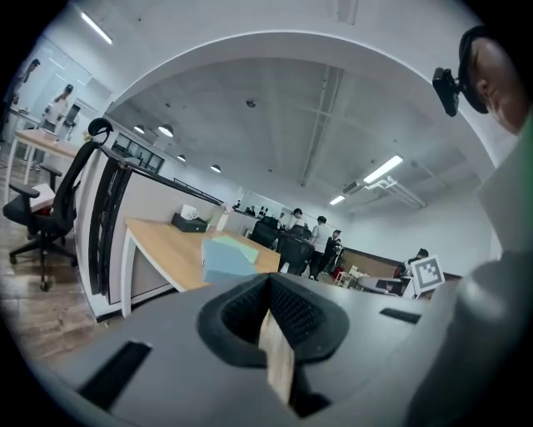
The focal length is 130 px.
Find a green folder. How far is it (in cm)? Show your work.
Location: (251, 253)
Edge pixels: (215, 237), (256, 257)
Size in the image = sqrt((256 - 215)^2 + (257 - 237)^2) = 46 px
True size ≈ 33.0 cm
Distance = focal length * true size / size in the image = 130 * 33.0 / 46 = 93.3 cm
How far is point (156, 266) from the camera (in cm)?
35.4
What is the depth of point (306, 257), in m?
1.662
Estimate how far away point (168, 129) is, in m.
2.722
